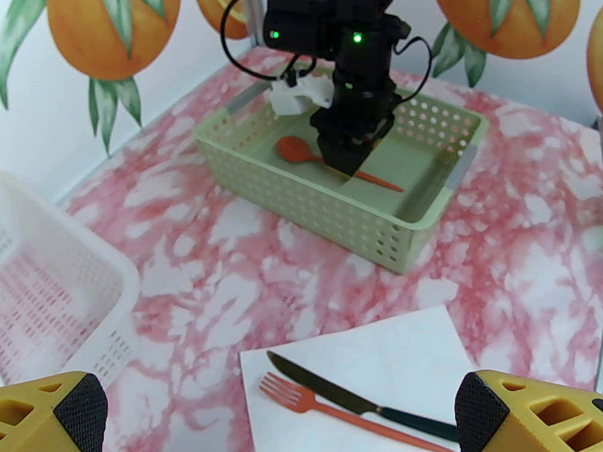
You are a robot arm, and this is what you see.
(1) If the camera image were accidentally flipped horizontally twice, which side of the gripper would the spoon @ [295, 151] be on, right or left?
Solution: Right.
(2) If the two were slid sideways, each keeping its distance from the camera, until they overlapped in the picture, which of the knife @ [305, 378] or the spoon @ [295, 151] would be on top?
Solution: The knife.
